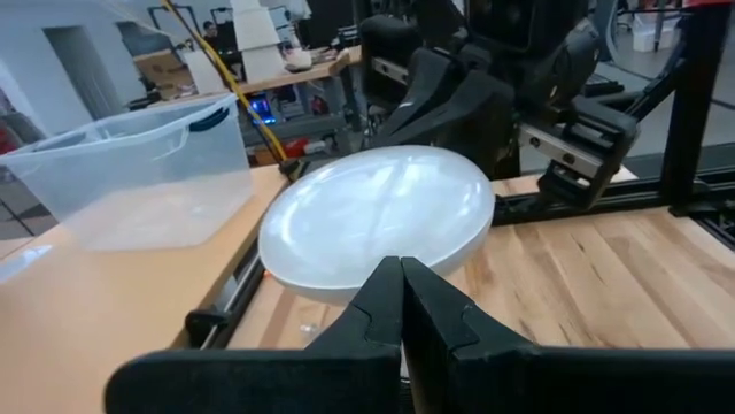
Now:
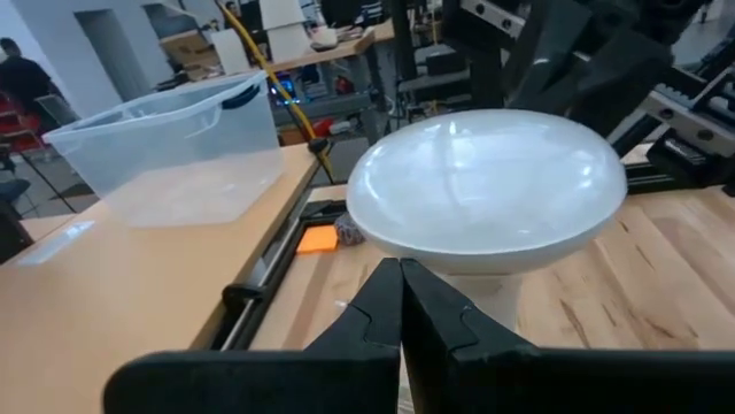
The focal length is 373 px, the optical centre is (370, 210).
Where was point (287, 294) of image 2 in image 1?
[253, 319]
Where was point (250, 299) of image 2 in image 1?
[214, 325]
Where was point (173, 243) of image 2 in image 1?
[137, 267]
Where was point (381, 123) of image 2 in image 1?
[356, 142]
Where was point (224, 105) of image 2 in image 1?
[191, 127]
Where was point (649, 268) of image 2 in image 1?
[603, 287]
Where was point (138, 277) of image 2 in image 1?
[97, 304]
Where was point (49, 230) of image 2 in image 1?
[5, 254]
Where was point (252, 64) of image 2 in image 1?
[225, 85]
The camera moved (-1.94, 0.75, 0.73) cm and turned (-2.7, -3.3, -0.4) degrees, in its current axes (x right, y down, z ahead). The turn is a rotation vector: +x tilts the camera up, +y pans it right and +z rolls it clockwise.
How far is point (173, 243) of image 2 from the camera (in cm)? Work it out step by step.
Match in image 1: (137, 267)
Lens distortion: small
With the camera's turn undone = (137, 267) rotated by (2.7, 3.3, 0.4) degrees = (167, 246)
Shift in x = 167 − 173 = -6 px, too small to triangulate
Depth by eye ≈ 81.1 cm
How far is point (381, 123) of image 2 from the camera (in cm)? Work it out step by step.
Match in image 1: (356, 142)
Lens distortion: small
With the camera's turn undone = (356, 142) rotated by (2.7, 3.3, 0.4) degrees = (378, 124)
Shift in x = 378 − 381 = -3 px, too small to triangulate
Depth by eye ≈ 257.6 cm
